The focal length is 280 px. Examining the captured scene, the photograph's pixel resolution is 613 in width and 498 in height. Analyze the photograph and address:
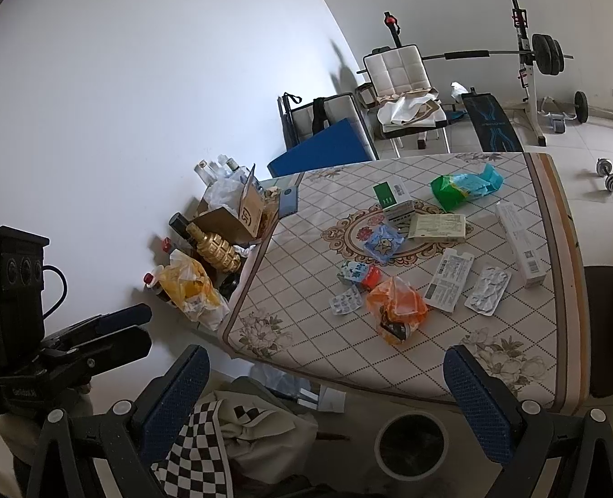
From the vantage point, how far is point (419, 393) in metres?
0.420

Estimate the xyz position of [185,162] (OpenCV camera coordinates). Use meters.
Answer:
(-0.450, -0.323, 0.945)

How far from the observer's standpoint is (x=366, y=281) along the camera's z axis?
23.13 inches

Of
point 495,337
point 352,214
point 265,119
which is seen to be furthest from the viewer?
point 265,119

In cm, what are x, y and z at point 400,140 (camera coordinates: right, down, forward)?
(71.5, -85.5, 198.9)

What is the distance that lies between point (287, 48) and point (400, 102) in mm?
780

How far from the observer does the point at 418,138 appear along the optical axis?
2015mm

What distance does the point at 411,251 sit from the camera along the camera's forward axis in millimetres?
607

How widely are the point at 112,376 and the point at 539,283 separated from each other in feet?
3.939

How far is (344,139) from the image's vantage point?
1.245m

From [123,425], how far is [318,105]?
1425mm

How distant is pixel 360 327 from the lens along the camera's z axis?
1.820 ft

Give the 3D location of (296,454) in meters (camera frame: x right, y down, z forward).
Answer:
(-0.042, 0.628, 0.694)

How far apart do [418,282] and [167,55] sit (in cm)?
115.3

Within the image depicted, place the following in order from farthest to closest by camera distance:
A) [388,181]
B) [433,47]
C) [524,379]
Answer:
[433,47] → [388,181] → [524,379]

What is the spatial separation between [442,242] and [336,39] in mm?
2120

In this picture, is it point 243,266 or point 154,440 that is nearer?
point 154,440

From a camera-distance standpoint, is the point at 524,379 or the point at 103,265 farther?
the point at 103,265

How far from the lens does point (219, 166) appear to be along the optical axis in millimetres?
1018

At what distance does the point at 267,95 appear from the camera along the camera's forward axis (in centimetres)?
125.5

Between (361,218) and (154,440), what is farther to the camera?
(361,218)

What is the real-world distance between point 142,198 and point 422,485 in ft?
4.831

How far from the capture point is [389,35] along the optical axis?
1766 mm
